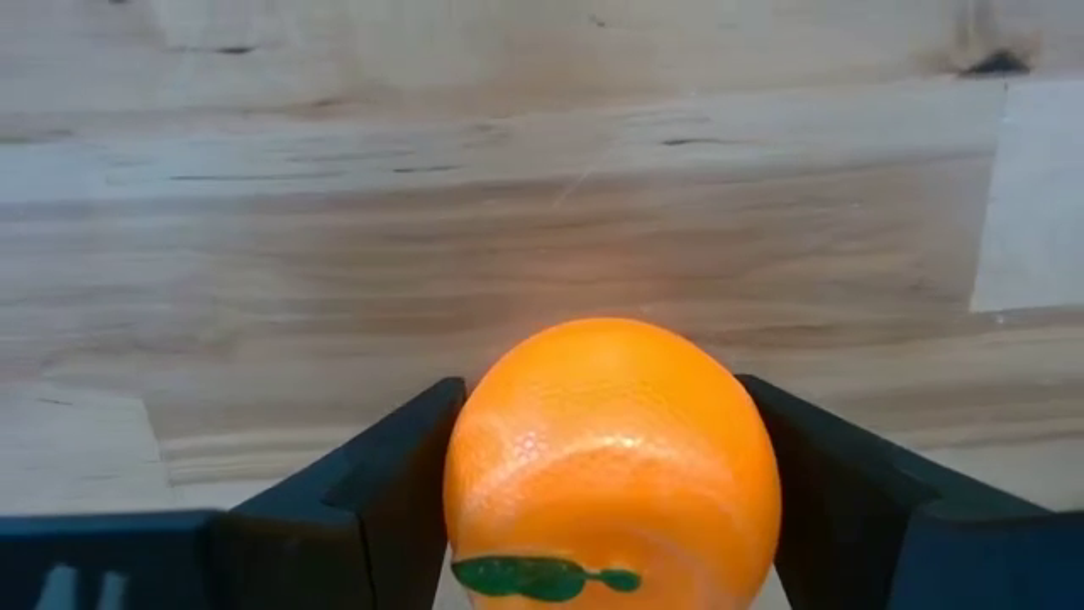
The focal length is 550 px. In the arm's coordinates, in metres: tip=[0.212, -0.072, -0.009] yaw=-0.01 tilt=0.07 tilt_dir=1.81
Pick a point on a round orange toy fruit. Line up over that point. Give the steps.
Round orange toy fruit: at (612, 461)
Where the gripper would land: (605, 402)
Gap right in the picture: about -0.002 m
Gap up in the picture: about 0.010 m, ignoring height (the point only appears below the landing spot because of the viewpoint)
Picture right, in the arm's axes = (cos(yaw), sin(yaw)) = (cos(-0.01), sin(-0.01)) = (1.000, -0.010)
Picture up, in the arm's axes = (-sin(yaw), cos(yaw)) = (0.010, 1.000)
Move = gap right * picture right + gap up * picture up = -0.002 * (1.000, -0.010) + 0.010 * (0.010, 1.000) = (-0.002, 0.010) m
Target = tip + move = (0.212, -0.072) + (-0.002, 0.010) = (0.210, -0.062) m
Distance to move = sqrt((-0.002)^2 + 0.010^2) = 0.010 m
Lined up before moving (within 0.02 m)? 0.010 < 0.02, so yes
